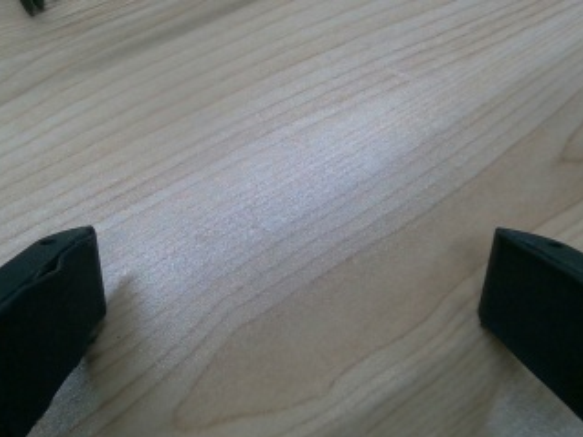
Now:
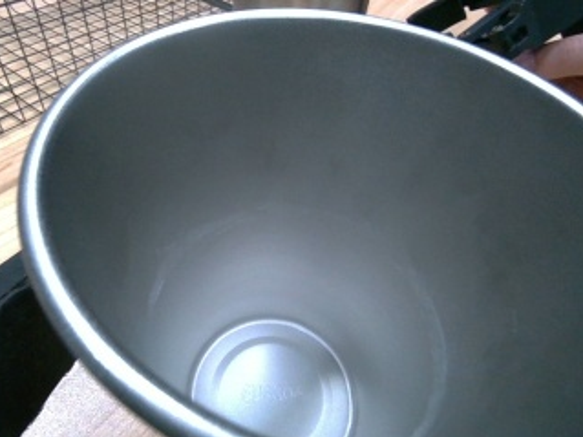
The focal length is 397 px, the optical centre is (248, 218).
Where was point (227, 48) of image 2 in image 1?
out of view
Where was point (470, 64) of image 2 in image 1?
moved
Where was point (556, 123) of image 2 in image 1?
moved
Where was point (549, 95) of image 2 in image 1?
out of view
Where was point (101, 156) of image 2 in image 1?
out of view
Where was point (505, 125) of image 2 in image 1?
out of view
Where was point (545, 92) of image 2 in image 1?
out of view
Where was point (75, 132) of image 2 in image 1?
out of view
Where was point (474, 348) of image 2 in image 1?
out of view
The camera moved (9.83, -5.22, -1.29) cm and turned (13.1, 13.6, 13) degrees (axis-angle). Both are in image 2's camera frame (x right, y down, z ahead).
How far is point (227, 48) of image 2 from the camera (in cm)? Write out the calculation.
In image 1: out of view, so can't triangulate
Depth ≈ 7.4 cm
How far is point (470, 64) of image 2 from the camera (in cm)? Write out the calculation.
In image 1: it moved, so can't triangulate
Depth ≈ 6.7 cm
